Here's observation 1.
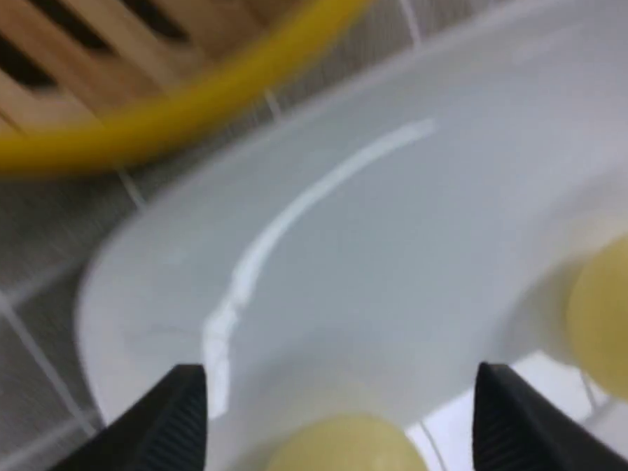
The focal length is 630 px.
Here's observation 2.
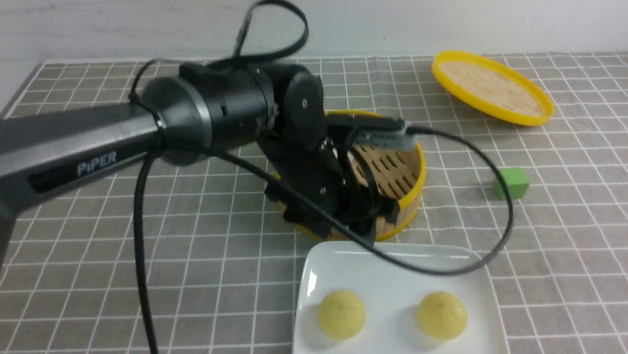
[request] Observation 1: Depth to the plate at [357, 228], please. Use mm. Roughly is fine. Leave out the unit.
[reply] 196
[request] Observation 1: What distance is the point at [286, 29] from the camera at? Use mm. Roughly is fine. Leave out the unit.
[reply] 132
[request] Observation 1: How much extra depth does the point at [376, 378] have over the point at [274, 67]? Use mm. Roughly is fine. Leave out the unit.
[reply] 76
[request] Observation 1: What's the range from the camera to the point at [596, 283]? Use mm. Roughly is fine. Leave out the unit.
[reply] 208
